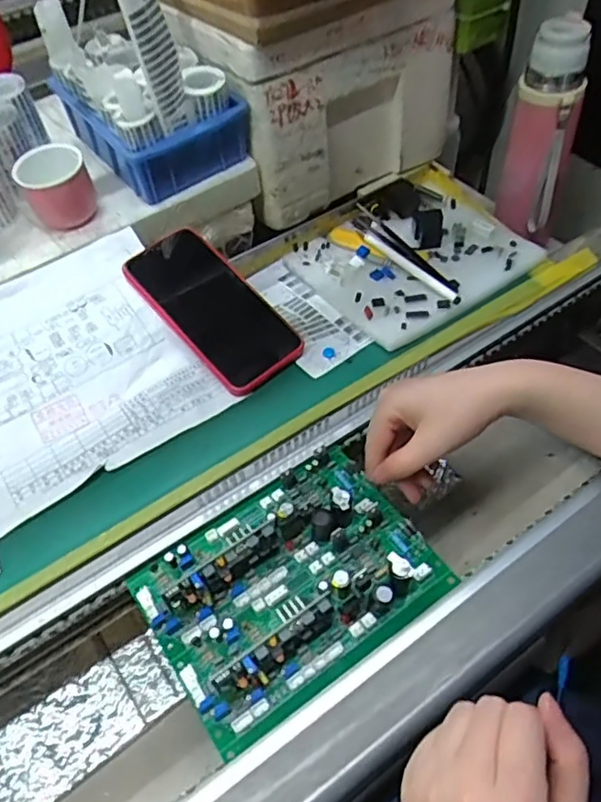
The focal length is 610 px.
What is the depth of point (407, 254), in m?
0.55
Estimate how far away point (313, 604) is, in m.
0.37
